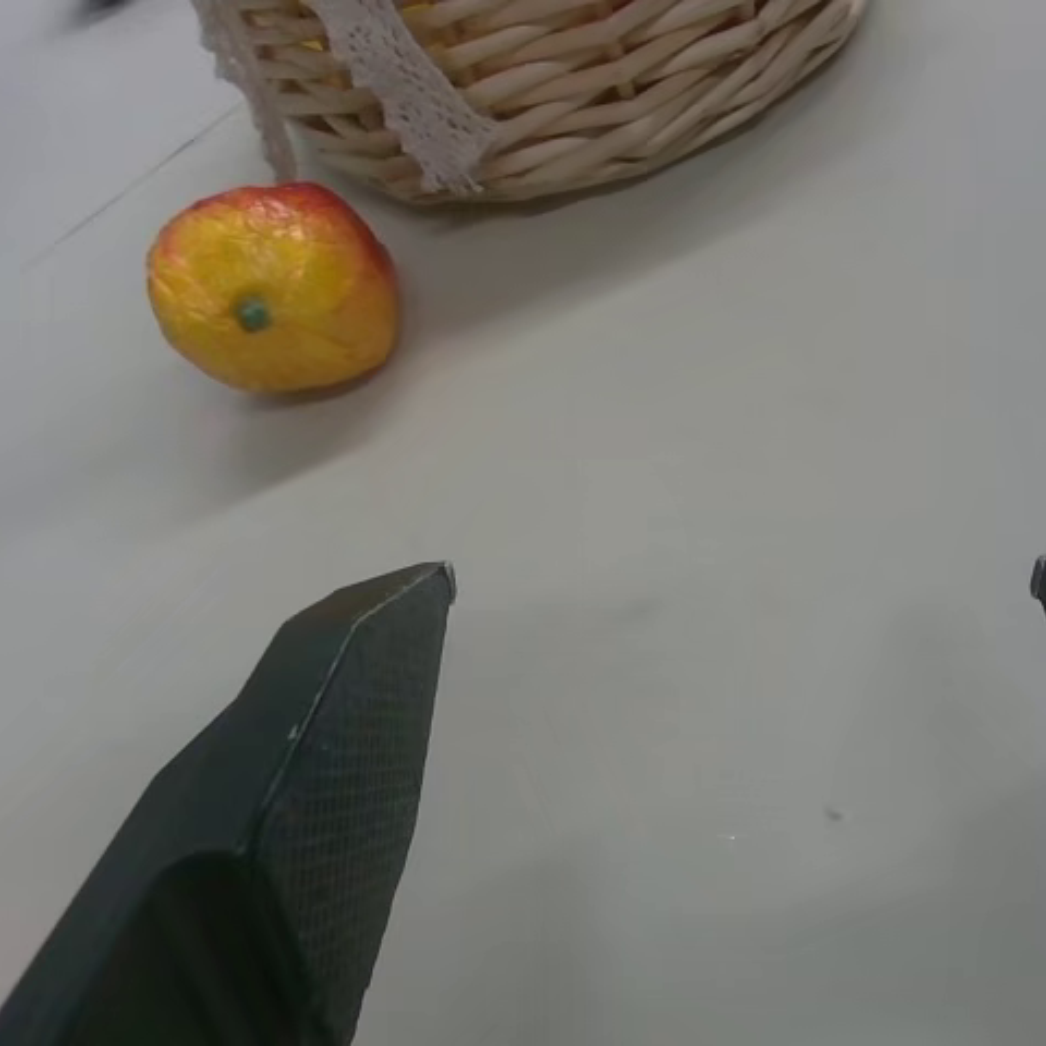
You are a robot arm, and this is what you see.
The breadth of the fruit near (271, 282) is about 5.3 cm.
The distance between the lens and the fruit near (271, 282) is 18.8 cm.
